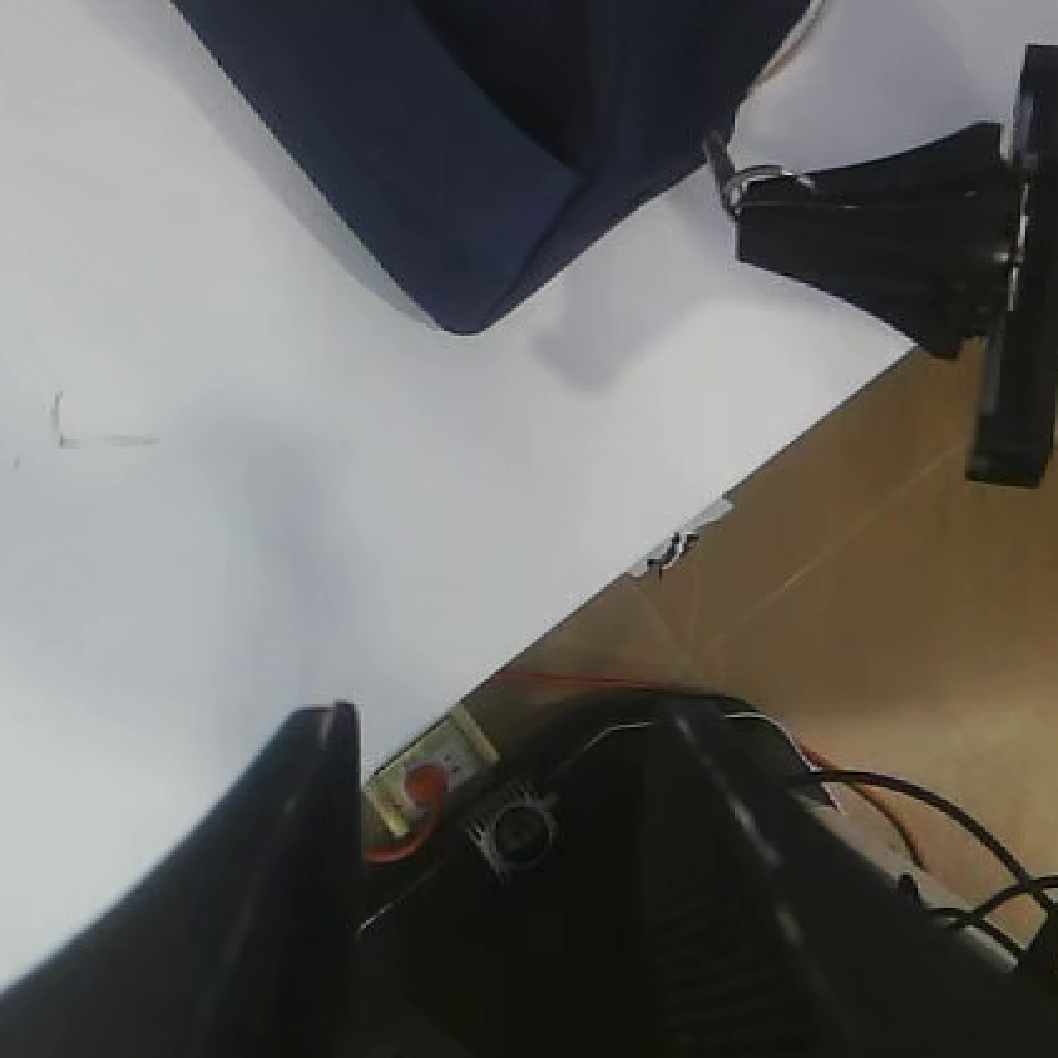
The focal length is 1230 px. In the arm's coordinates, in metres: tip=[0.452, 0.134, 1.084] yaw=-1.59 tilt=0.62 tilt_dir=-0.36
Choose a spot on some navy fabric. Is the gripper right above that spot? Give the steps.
Navy fabric: at (492, 91)
Spot straight below the gripper: (283, 748)
Gap right in the image ≈ 0.039 m
Gap up in the image ≈ 0.175 m
Image right, in the arm's axes = (cos(yaw), sin(yaw)) = (cos(-1.59), sin(-1.59)) = (-0.019, -1.000)
Image up, in the arm's axes = (-sin(yaw), cos(yaw)) = (1.000, -0.019)
Move = gap right × image right + gap up × image up = 0.039 × (-0.019, -1.000) + 0.175 × (1.000, -0.019) = (0.174, -0.042) m
New position = tip + move = (0.452, 0.134) + (0.174, -0.042) = (0.626, 0.092) m
Distance to move = √(0.174² + (-0.042)²) = 0.179 m
Lined up (within 0.02 m)? 0.179 ≥ 0.02, so no
